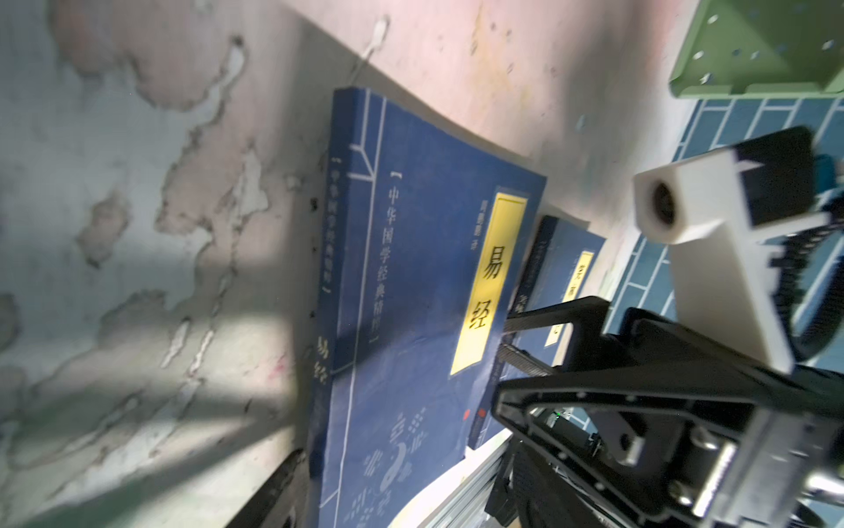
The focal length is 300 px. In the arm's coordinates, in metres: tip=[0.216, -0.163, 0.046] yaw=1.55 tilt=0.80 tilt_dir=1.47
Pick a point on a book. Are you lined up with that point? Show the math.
Book: pixel (432, 207)
Where the gripper would land if it went straight down: (368, 422)
Offset right in the image ≈ 0.032 m
Offset up in the image ≈ 0.065 m
Image right, in the arm's axes = (cos(yaw), sin(yaw)) = (cos(1.55), sin(1.55)) = (0.021, 1.000)
Image up, in the arm's axes = (-sin(yaw), cos(yaw)) = (-1.000, 0.021)
Move = offset right × image right + offset up × image up = 0.032 × (0.021, 1.000) + 0.065 × (-1.000, 0.021) = (-0.064, 0.033) m
New position = tip + move = (0.216, -0.163) + (-0.064, 0.033) = (0.152, -0.130) m
Length of the move = √((-0.064)² + 0.033²) = 0.072 m
Lined up (within 0.02 m)? 0.072 ≥ 0.02, so no
